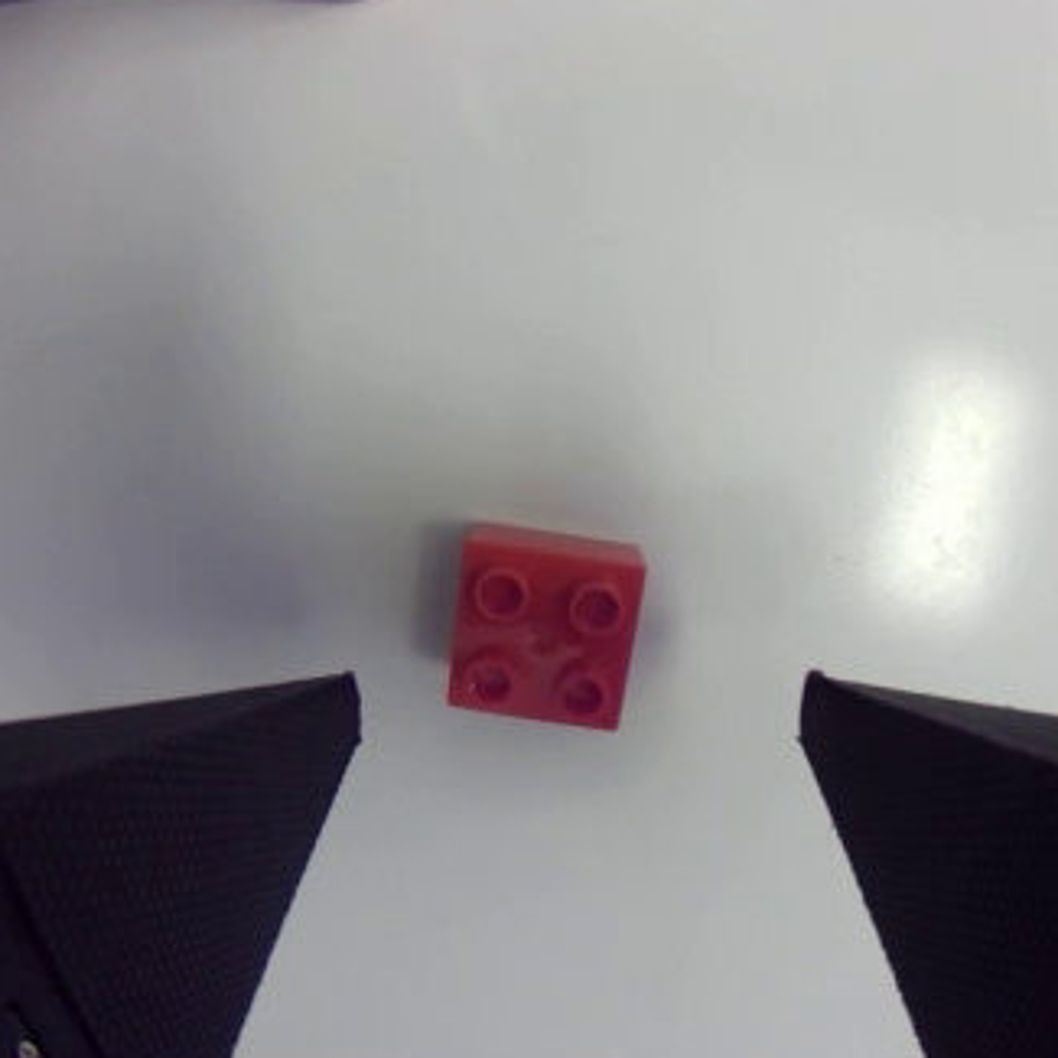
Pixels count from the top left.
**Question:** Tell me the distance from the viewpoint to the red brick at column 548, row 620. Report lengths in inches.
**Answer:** 4.9 in

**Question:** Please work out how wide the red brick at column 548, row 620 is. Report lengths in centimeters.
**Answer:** 3.1 cm

